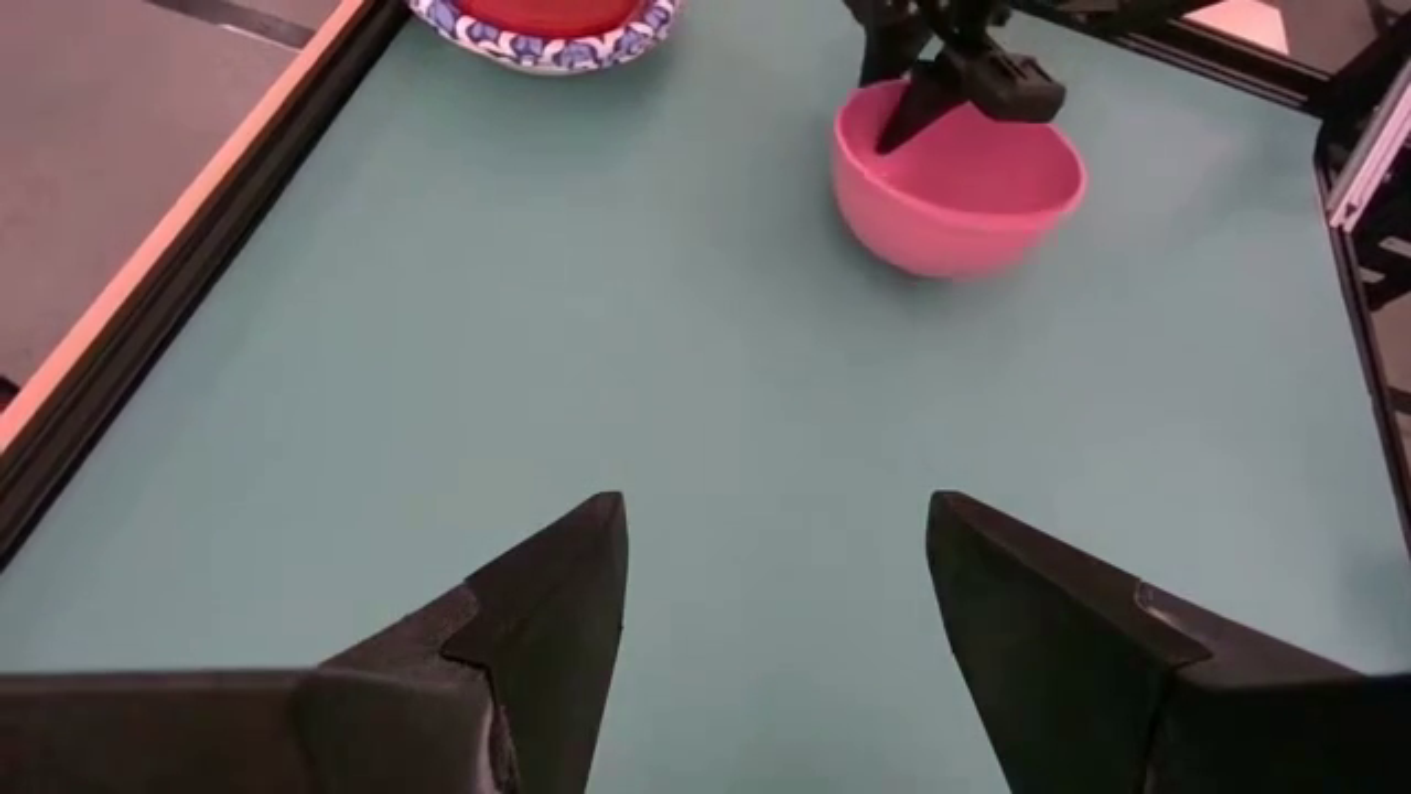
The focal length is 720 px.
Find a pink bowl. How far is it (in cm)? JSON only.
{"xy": [977, 166], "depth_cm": 46.5}
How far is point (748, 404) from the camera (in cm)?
41.1
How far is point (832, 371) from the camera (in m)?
0.43
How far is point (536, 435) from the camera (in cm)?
37.6
